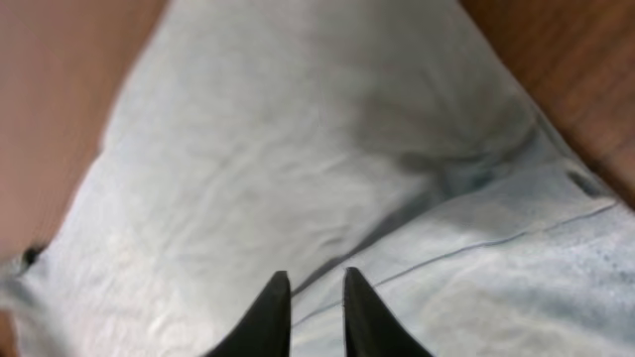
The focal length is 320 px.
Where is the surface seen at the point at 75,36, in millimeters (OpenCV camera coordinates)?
(-170, -101, 227)

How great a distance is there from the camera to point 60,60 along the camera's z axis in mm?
246

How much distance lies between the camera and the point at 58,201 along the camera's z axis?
0.304 meters

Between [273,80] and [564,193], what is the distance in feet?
0.407

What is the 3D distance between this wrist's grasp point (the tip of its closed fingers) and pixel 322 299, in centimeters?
7.9

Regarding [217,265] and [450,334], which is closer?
[450,334]

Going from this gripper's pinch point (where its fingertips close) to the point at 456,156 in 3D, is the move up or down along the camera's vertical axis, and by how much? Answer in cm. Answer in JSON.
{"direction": "up", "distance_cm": 4.3}

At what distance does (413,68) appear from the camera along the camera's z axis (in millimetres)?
121

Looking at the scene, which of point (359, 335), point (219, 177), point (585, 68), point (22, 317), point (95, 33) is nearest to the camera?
point (359, 335)

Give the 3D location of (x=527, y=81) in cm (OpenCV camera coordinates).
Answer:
(7.0, -3.1, 10.4)

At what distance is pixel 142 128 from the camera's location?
0.213 meters

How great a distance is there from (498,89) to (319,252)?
0.105 metres

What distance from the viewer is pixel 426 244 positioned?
13.4cm

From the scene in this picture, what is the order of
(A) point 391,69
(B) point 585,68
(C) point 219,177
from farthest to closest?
(C) point 219,177 > (A) point 391,69 > (B) point 585,68

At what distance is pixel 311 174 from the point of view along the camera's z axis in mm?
154

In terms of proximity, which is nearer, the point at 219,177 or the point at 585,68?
the point at 585,68

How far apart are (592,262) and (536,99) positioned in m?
0.058

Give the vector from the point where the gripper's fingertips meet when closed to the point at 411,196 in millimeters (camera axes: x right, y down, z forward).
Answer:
(40, -27, 38)

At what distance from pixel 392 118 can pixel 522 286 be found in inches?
3.13

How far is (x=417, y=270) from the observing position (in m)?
0.138

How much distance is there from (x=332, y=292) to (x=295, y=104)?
95mm

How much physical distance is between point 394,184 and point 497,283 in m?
0.054

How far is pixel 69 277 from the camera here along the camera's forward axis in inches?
12.99

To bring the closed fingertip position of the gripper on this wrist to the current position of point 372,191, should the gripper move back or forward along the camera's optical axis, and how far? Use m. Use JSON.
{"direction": "forward", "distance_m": 0.046}

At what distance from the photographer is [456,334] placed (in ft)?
0.446

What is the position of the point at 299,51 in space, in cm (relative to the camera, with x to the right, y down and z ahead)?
(-0.7, -5.6, 14.3)
